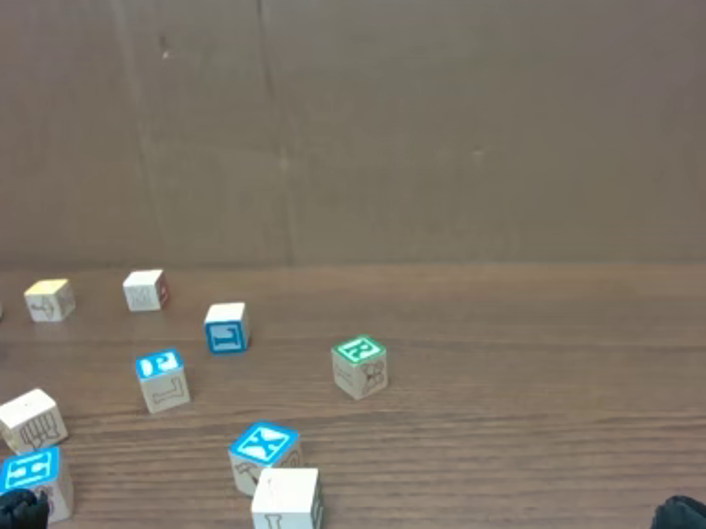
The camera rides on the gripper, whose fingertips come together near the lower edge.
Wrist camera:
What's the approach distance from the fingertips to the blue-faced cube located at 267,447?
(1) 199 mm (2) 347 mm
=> 1
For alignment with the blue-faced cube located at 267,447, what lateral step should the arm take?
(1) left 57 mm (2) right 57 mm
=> 1
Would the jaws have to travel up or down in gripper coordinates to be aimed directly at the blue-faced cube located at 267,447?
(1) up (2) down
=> 2
